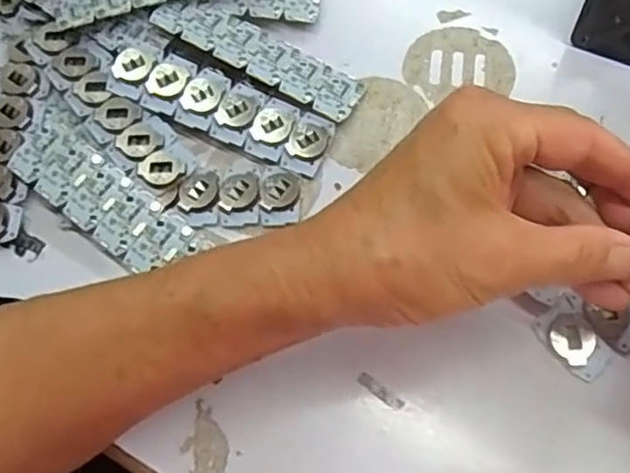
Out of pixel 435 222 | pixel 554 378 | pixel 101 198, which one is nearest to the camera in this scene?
pixel 435 222

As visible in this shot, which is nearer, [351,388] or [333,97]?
[351,388]

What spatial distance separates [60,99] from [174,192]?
79 millimetres

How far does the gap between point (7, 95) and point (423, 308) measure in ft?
0.760

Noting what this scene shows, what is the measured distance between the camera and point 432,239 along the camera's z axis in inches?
8.05

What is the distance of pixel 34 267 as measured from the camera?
30.4 cm

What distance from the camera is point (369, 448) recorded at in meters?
0.266

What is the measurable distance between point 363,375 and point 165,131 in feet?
0.470

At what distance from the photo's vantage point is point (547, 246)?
21.2cm

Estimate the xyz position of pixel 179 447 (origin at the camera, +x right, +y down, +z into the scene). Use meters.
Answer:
(-0.051, 0.080, 0.270)

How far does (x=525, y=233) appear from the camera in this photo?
0.690ft

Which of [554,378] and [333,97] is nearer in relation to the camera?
[554,378]

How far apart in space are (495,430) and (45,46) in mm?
267

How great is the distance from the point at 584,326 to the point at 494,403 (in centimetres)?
4.8

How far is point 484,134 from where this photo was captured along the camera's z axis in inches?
8.01

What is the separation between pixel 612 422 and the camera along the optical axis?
261mm

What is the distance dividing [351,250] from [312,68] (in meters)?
0.146

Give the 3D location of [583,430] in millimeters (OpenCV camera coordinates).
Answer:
(102, 73, 261)

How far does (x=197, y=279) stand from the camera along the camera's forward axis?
0.734 feet

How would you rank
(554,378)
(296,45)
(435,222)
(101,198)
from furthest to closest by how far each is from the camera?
(296,45) > (101,198) > (554,378) > (435,222)

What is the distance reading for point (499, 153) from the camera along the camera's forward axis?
204 mm

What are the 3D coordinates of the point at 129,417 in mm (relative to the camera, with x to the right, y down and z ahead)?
(-64, 62, 245)

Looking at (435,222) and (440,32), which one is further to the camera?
(440,32)
